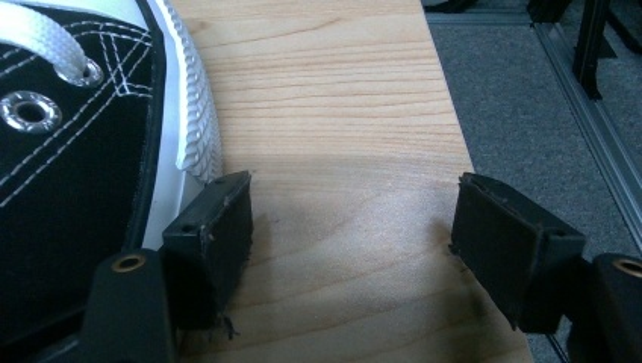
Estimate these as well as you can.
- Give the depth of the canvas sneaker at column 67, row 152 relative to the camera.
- 7.3cm
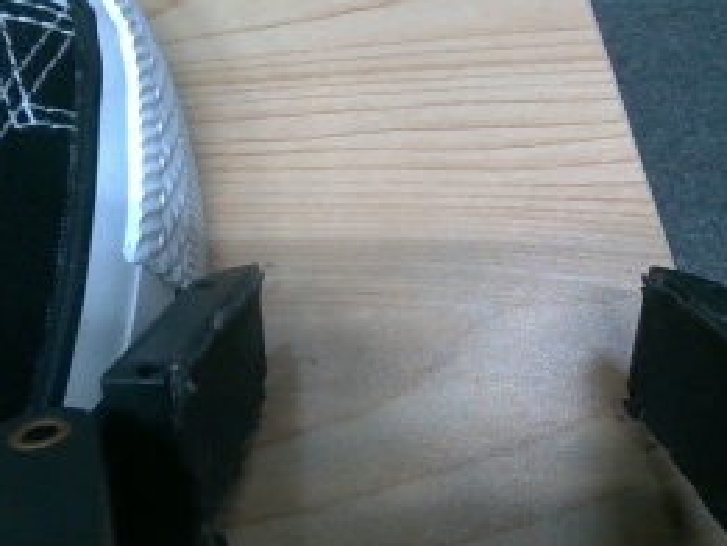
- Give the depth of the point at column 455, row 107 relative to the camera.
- 13.8cm
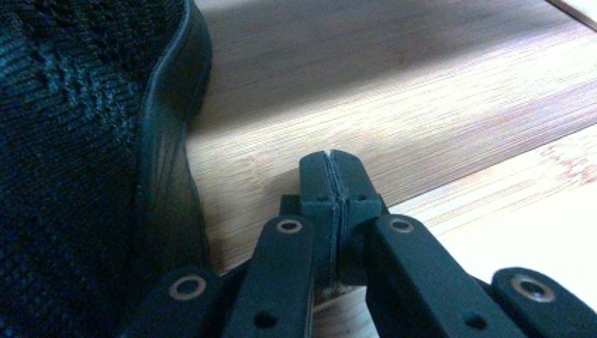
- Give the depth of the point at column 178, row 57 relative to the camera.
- 10.2cm
